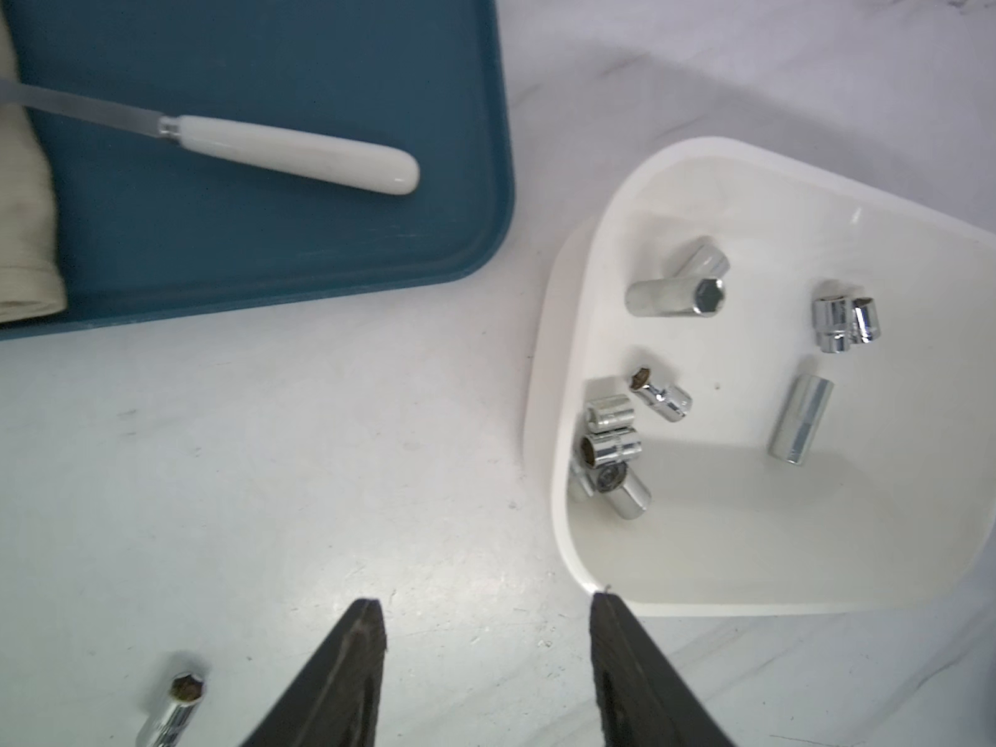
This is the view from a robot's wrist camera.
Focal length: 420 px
To face the white-handled knife at (298, 153) head-on, the hand should translate 0.06 metres left and 0.09 metres up.
Horizontally, the tray at (279, 245) is offset from the gripper to the left.
The box at (924, 387) is located 0.29 metres from the end effector's fingertips.
